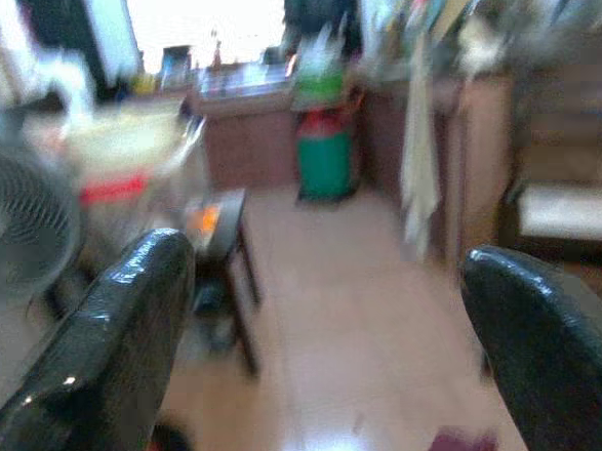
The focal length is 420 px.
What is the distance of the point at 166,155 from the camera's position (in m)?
0.946

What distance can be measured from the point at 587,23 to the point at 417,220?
0.737 metres

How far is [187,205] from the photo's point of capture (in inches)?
38.69

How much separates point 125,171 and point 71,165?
14.6cm

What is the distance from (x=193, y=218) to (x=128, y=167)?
20.0 centimetres

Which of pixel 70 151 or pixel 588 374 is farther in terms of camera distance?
pixel 70 151

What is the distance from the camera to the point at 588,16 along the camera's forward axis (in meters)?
1.097

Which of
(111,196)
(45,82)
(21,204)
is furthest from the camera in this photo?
(45,82)

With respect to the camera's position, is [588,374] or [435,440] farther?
[435,440]

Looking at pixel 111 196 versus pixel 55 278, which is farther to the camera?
pixel 111 196

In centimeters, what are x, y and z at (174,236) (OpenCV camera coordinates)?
(-3.4, 0.3, 11.3)

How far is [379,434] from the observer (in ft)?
3.171

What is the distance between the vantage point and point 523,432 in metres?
0.081

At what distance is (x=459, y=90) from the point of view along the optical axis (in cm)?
114.0

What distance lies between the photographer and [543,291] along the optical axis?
0.072 metres

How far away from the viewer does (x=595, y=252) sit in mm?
810

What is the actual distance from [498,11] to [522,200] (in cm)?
50.7

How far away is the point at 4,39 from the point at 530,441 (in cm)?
129.0

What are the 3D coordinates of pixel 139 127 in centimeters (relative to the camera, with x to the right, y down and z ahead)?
(-33.9, -20.6, 88.1)

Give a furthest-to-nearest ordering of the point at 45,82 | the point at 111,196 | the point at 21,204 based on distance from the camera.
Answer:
the point at 45,82 > the point at 111,196 > the point at 21,204

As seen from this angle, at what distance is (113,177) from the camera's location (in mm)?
872

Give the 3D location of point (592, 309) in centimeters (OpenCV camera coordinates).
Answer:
(4.7, 1.4, 6.7)

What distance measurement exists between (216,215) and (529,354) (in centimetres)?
115.7
